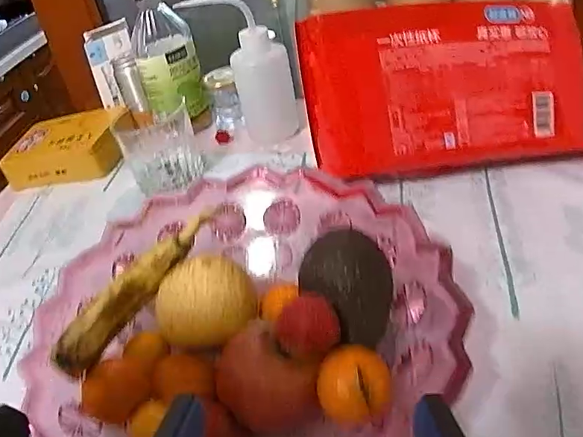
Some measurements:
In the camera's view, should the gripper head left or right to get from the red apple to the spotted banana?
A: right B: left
B
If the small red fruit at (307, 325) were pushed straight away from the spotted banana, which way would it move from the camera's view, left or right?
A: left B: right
B
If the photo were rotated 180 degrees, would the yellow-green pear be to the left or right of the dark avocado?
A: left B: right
B
